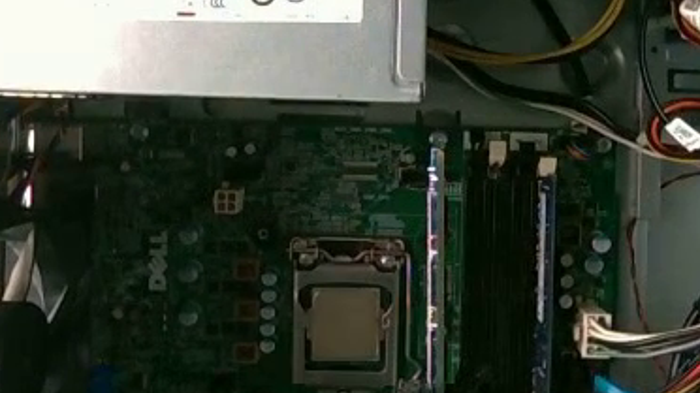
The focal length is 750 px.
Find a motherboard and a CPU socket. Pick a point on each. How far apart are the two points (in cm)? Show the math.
Motherboard: pixel (288, 311), depth ~ 32.6 cm
CPU socket: pixel (347, 277), depth ~ 32.4 cm
Offset across the image ~ 3.0 cm
Depth offset = 32.6 - 32.4 = 0.2 cm
Total distance = sqrt(offset across the image**2 + depth offset**2) = sqrt(3.0**2 + 0.2**2) = 3.0 cm
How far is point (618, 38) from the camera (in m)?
0.337
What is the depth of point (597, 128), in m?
0.319
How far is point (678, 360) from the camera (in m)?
0.287
